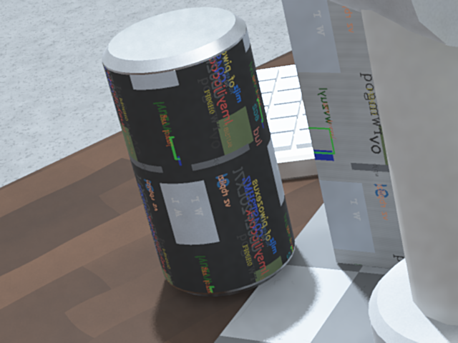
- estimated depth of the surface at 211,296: 559 millimetres
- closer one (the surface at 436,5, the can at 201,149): The surface at 436,5
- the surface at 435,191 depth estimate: 415 millimetres
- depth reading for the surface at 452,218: 418 millimetres
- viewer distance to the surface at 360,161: 525 millimetres
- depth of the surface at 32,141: 3107 millimetres
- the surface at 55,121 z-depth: 3189 millimetres
